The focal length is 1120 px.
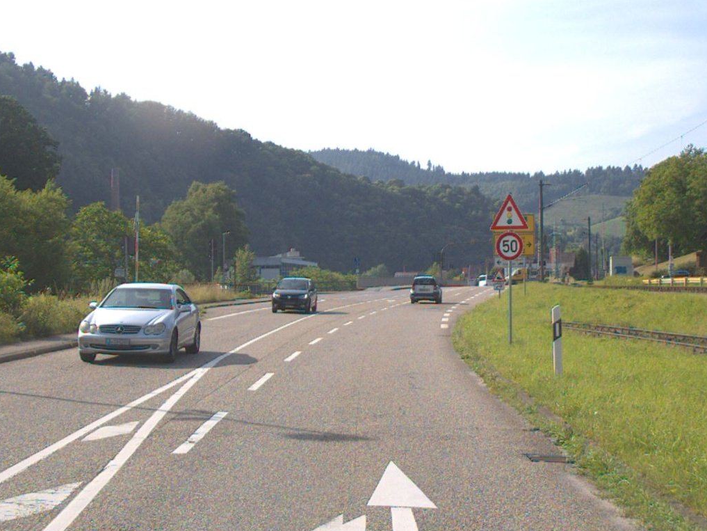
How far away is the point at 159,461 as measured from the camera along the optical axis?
8943mm

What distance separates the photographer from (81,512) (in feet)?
22.8

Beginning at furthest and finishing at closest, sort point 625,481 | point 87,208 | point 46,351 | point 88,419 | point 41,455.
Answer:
point 87,208 > point 46,351 > point 88,419 > point 41,455 > point 625,481

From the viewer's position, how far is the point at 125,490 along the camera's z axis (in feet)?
25.4

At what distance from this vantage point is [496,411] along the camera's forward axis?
504 inches

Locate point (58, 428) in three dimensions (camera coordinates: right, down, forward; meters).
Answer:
(-2.81, 1.48, 10.72)

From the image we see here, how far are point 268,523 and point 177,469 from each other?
6.52 feet

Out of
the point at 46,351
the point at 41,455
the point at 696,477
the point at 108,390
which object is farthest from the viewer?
the point at 46,351

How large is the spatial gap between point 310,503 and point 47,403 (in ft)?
20.6

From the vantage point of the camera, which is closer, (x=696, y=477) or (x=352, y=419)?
(x=696, y=477)

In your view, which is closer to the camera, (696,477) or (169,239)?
(696,477)

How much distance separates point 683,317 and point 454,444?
2425 cm

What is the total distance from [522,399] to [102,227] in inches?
2667

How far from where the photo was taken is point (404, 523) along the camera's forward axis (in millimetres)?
6854

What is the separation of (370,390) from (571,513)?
300 inches

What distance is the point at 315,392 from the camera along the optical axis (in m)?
14.5

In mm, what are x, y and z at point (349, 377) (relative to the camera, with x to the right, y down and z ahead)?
(-68, 1613, 16909)

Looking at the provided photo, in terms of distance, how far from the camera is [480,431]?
11.2 metres

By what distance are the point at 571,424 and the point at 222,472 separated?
3.99 meters

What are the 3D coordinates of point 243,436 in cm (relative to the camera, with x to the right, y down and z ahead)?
(-103, 152, 1049)

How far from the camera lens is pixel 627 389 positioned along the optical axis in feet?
43.0

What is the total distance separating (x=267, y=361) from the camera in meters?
19.7

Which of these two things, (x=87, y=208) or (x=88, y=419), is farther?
(x=87, y=208)
